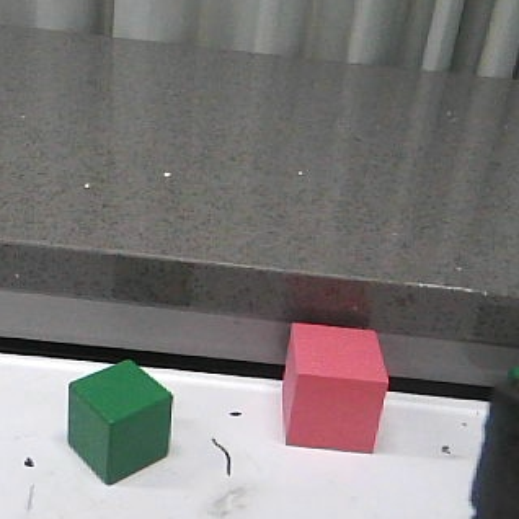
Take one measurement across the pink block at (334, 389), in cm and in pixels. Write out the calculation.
True span ≈ 8.0 cm
Endpoints: (328, 447), (341, 328)
Span in the image = √((341 − 328)² + (447 − 328)²) = 120 px
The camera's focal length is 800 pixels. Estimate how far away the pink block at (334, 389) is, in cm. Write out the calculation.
Depth = focal length × true span ÷ span in the image = 800 × 8.0 ÷ 120 = 53.3 cm
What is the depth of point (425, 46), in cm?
113.1
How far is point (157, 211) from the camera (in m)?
0.63
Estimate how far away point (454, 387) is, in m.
0.61
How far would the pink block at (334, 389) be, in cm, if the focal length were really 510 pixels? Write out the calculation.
Depth = focal length × true span ÷ span in the image = 510 × 8.0 ÷ 120 = 34.0 cm
